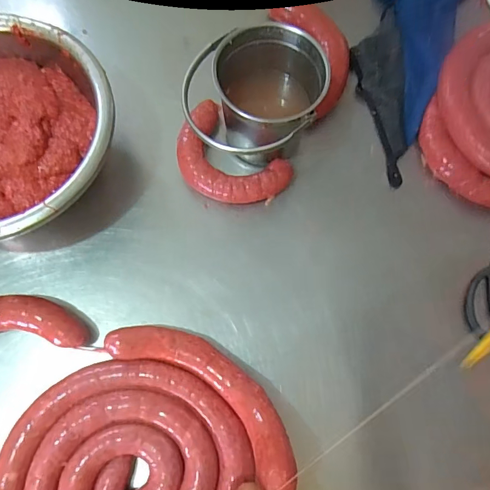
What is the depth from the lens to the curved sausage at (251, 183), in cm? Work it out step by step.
Edges: (181, 126), (273, 198)
Physical size across the view: about 16.0 cm
Size in pixels = sqrt((273 - 181)^2 + (198 - 126)^2) = 117 px
Focal length: about 410 px
Distance from the camera = focal length * physical size / size in pixels = 410 * 16.0 / 117 = 56.1 cm
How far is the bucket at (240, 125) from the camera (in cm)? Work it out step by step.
Edges: (200, 140), (310, 35)
Physical size across the view: about 19.5 cm
Size in pixels = sqrt((310 - 200)^2 + (140 - 35)^2) = 152 px
Distance from the camera = focal length * physical size / size in pixels = 410 * 19.5 / 152 = 52.6 cm
